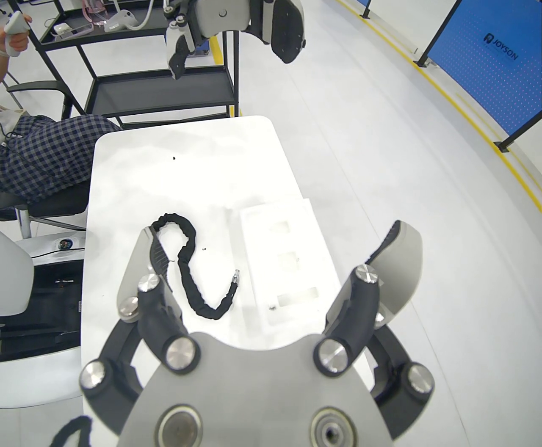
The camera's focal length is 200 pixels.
the spot at pixel (464, 130) to the spot at pixel (326, 42) dist (feet) ... 6.3
farthest of the spot at pixel (383, 136) and the spot at pixel (326, 42) ... spot at pixel (326, 42)
the spot at pixel (46, 325) distance from lens (feet) ... 2.1
the spot at pixel (292, 163) observed depth (feet) ... 4.8
the spot at pixel (185, 162) distance to camera (feet) ... 2.1
